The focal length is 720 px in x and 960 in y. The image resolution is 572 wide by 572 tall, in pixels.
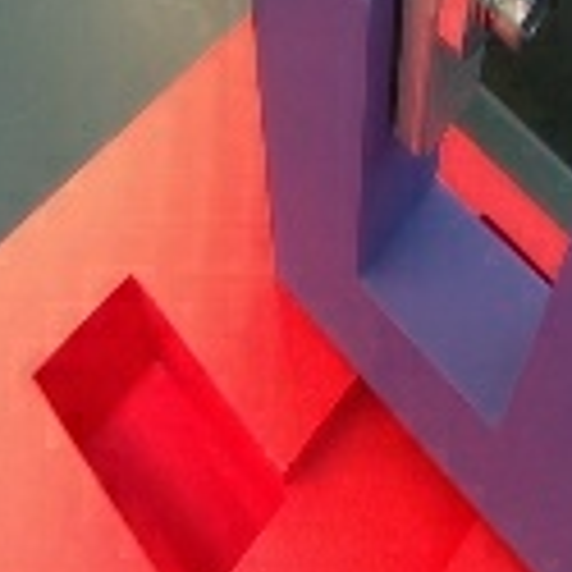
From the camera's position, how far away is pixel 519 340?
16.3 centimetres

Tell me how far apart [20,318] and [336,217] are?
0.096m

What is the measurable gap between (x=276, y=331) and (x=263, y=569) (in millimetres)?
46

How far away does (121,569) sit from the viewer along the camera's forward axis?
17.9 cm

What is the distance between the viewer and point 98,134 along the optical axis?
0.953ft

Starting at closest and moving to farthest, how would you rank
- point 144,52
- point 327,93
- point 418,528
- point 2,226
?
point 327,93 → point 418,528 → point 2,226 → point 144,52

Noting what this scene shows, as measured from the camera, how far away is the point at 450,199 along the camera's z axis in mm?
181

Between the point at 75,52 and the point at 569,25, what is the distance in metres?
0.204

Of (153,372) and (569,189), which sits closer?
(153,372)

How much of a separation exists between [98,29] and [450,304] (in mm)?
206

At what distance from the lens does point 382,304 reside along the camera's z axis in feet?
0.554

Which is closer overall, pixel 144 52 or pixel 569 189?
pixel 569 189

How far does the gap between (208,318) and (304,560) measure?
0.180 ft

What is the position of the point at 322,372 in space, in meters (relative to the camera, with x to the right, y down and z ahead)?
(0.010, 0.017, 0.196)

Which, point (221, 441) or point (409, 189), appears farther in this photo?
point (221, 441)

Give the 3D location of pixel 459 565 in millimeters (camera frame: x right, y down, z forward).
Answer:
(43, 51, 178)

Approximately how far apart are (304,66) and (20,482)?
110 millimetres

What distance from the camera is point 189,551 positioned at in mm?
225

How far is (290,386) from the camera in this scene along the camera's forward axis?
0.195m

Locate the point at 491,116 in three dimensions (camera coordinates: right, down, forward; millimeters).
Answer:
(86, -53, 291)

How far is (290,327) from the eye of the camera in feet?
0.660

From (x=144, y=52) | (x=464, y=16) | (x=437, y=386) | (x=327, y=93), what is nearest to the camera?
(x=464, y=16)

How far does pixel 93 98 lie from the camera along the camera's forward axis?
0.297 metres
